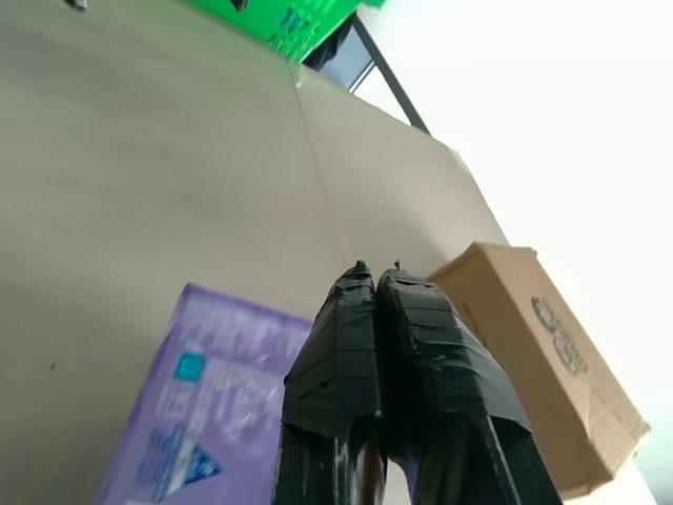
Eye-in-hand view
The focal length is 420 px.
What is the distance between the camera and the point at (x=442, y=304) in metres? No need to be exact.
0.07 m
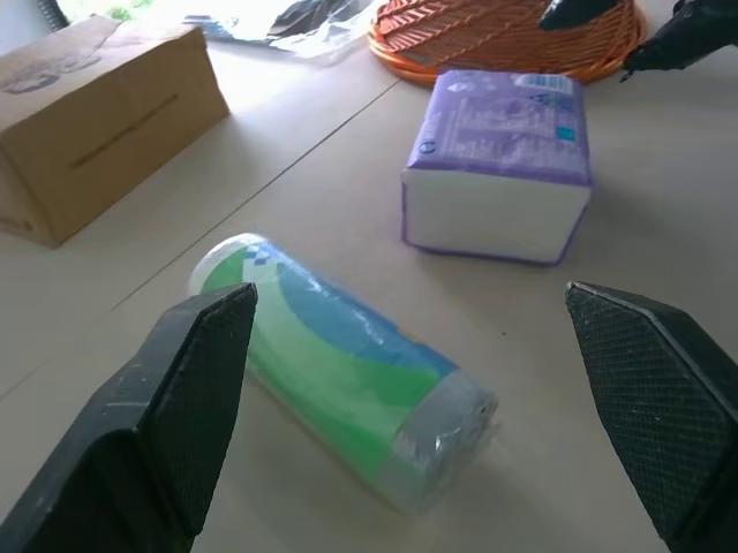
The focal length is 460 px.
What is the distance between the camera and the point at (x=411, y=501) in metres? No need to be exact.
0.14 m
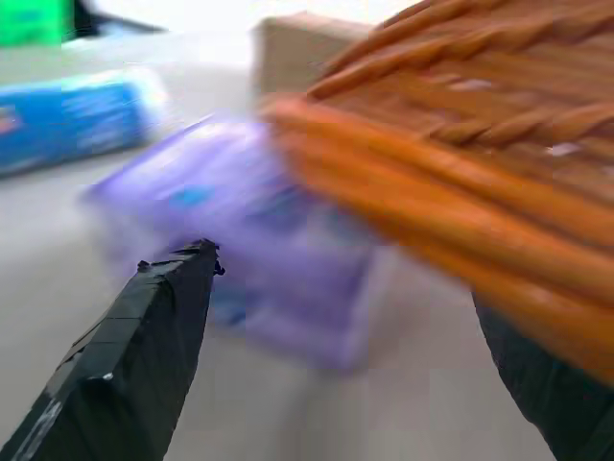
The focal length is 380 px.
What is the distance between the camera and the point at (x=131, y=303) in metres? No need to be exact.
0.06 m
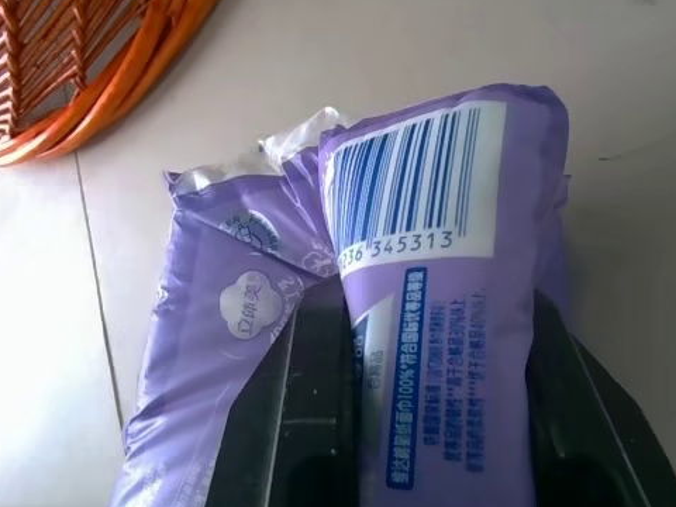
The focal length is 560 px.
What is the distance between the camera and the point at (x=645, y=21) in metres? No need to be exact.
0.12 m
